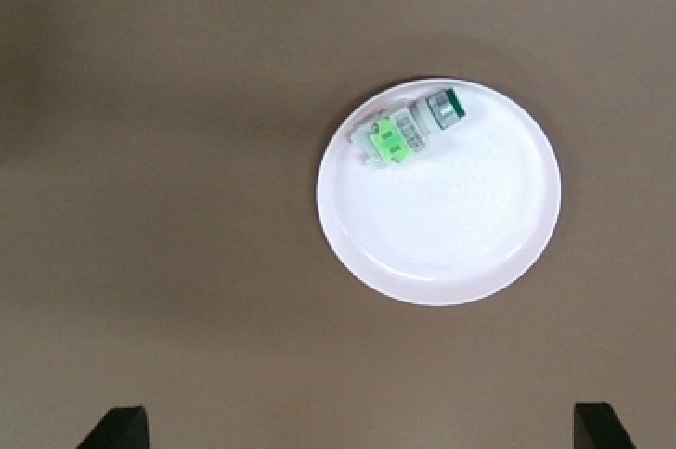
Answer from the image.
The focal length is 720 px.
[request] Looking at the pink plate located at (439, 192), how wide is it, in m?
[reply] 0.185 metres
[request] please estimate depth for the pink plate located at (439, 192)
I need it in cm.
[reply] 55.9 centimetres
